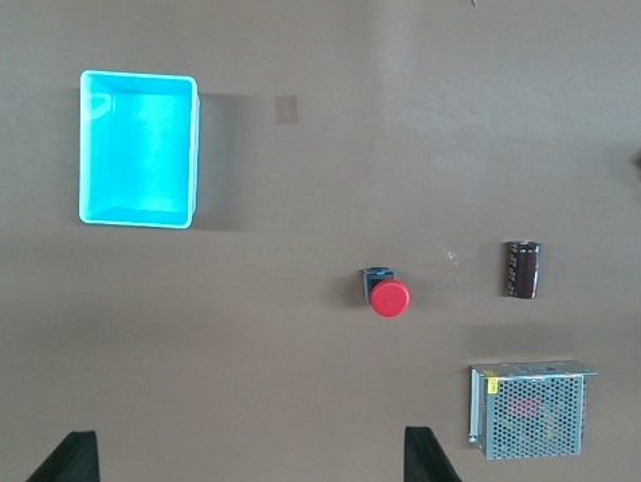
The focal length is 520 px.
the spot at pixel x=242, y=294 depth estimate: 58.6 cm
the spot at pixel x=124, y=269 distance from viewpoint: 57.0 cm
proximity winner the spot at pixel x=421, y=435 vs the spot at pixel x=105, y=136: the spot at pixel x=421, y=435
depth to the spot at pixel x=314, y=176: 57.6 cm
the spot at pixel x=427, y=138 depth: 58.1 cm
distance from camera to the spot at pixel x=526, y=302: 61.6 cm
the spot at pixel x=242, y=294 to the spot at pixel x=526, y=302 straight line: 32.9 cm
